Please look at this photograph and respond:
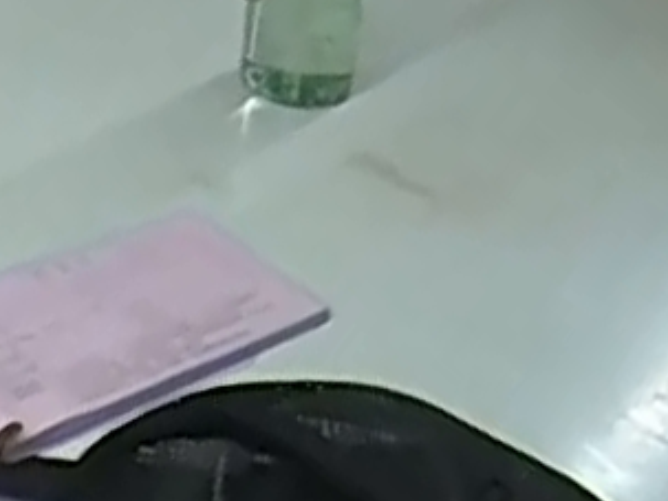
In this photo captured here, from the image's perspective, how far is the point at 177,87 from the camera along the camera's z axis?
0.867m

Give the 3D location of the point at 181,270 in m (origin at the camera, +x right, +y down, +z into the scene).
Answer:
(-0.073, 0.010, 0.696)

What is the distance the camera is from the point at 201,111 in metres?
0.866

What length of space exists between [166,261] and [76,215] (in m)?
0.152

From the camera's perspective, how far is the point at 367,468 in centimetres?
50.6

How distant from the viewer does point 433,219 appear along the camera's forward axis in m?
0.791

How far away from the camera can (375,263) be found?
2.552 ft

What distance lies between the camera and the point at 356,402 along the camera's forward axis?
0.582m

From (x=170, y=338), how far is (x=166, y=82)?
10.33 inches

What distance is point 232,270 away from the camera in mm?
704

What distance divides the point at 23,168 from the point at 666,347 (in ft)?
1.217

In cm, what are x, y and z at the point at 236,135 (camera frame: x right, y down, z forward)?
(-5.8, -6.9, 86.7)

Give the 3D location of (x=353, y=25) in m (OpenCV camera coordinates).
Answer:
(0.012, -0.137, 0.874)

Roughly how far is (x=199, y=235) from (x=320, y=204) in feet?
0.282

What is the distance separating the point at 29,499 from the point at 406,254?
27.5 cm

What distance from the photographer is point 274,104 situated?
873 mm

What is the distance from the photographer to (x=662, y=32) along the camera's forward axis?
1107mm
